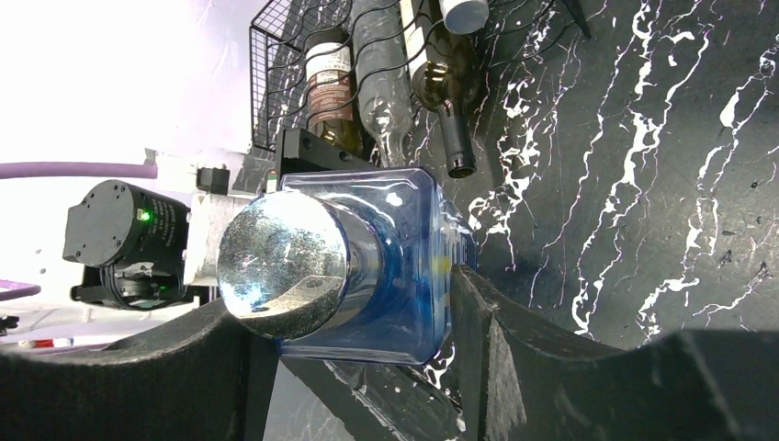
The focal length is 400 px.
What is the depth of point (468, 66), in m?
0.412
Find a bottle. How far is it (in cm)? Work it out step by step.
Pixel: (442, 69)
Edges: (413, 91), (476, 82)
Span in pixels = √((476 - 413)² + (91 - 82)²) = 64 px
Real span ≈ 6.8 cm
Distance = focal length · real span / span in pixels = 400 · 6.8 / 64 = 42.5 cm
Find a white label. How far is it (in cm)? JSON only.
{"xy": [333, 62], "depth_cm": 54.9}
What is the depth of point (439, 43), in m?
0.413
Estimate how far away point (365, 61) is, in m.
0.500
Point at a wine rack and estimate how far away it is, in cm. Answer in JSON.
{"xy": [287, 18], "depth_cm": 79.7}
